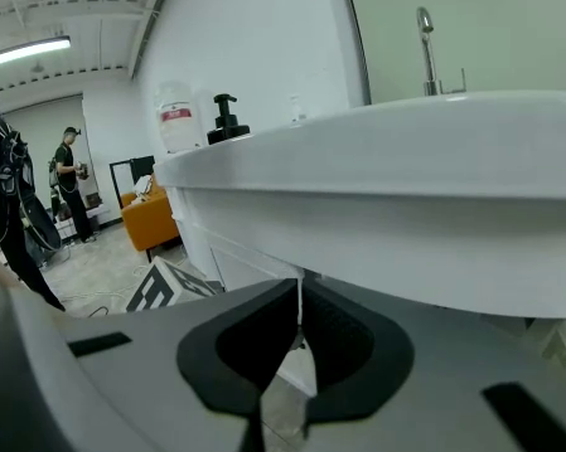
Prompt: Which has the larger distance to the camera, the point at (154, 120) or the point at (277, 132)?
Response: The point at (154, 120) is further away.

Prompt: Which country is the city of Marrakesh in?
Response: Morocco

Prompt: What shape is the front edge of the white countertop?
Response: Curved and rounded

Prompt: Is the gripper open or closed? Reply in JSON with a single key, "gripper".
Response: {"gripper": "closed"}

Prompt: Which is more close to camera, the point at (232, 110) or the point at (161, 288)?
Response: The point at (161, 288) is in front.

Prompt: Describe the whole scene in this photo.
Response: A dark gripper is in front of a white counter that has a metal faucet and some bottles on it. In the background on the left, a person in dark clothes and a cap stands in a pale room near an orange seat. A long light is on overhead, and a board with a black and white pattern sits near the floor.

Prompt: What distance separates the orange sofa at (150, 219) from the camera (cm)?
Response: Looks like 152.6 cm.

